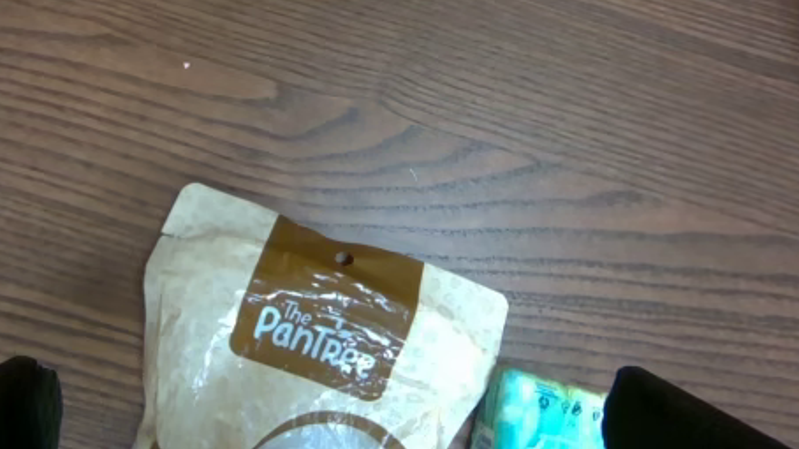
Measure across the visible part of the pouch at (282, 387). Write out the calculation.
Real size ≈ 13.1 cm
Opposite edges: (146, 340), (445, 445)
Size in pixels = √((445 - 146)² + (445 - 340)²) = 317 px
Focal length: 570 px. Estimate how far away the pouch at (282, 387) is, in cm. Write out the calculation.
Depth = focal length · real size / size in pixels = 570 · 13.1 / 317 = 23.6 cm
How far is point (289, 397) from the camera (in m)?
0.224
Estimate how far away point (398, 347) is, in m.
0.236
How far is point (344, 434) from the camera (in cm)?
22.7
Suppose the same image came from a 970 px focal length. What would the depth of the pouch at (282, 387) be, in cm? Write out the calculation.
Depth = focal length · real size / size in pixels = 970 · 13.1 / 317 = 40.1 cm
